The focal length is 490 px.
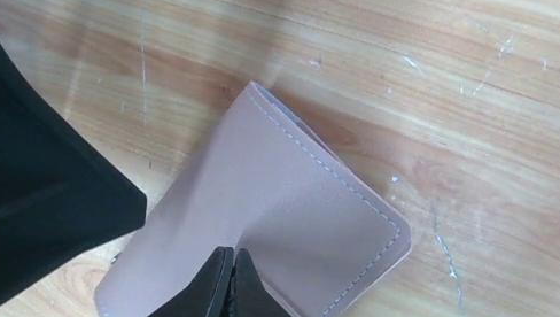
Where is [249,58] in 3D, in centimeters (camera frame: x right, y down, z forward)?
(-1.2, -3.7, 18.6)

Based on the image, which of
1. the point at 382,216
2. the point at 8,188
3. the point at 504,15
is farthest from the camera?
the point at 504,15

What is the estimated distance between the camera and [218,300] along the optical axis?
9.8 cm

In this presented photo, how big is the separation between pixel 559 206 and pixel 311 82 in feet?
0.31

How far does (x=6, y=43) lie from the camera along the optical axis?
0.673 feet

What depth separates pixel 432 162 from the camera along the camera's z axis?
0.18 metres

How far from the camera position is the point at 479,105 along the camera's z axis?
172 millimetres

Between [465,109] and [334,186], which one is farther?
[465,109]

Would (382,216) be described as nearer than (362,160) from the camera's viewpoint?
Yes

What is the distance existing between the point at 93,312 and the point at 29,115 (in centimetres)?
12.2

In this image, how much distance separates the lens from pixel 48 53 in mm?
202

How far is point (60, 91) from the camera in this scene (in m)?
0.20

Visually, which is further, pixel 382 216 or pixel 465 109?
pixel 465 109

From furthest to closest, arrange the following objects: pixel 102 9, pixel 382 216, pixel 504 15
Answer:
pixel 102 9, pixel 504 15, pixel 382 216

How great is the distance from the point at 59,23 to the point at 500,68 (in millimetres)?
168

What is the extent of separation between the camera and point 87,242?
0.14 metres

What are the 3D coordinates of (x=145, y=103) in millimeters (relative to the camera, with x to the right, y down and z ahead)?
(-54, -21, 195)

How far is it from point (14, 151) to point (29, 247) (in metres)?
0.03

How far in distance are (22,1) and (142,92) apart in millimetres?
66

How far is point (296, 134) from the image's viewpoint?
0.15 meters

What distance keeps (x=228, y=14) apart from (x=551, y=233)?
0.449 feet

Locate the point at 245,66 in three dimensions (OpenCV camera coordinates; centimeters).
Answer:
(-1.3, -3.4, 18.6)

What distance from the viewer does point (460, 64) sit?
172 mm
